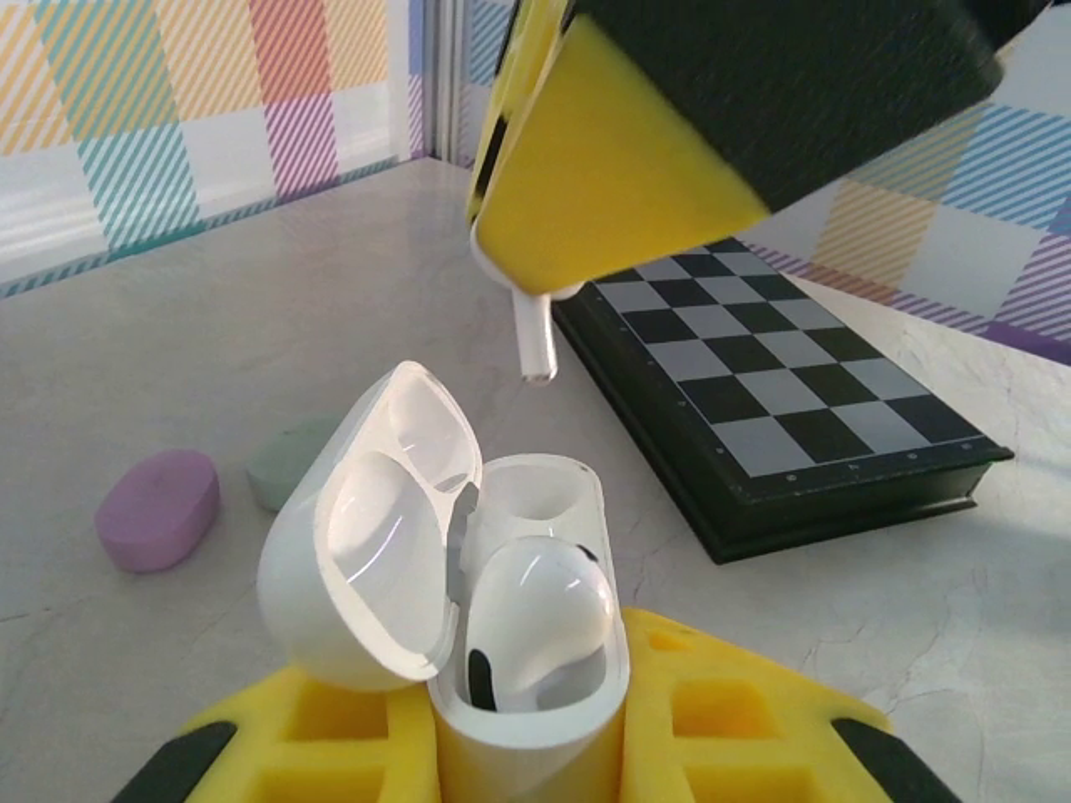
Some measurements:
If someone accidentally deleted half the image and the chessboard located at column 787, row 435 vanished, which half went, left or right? right
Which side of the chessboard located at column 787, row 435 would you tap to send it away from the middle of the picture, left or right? left
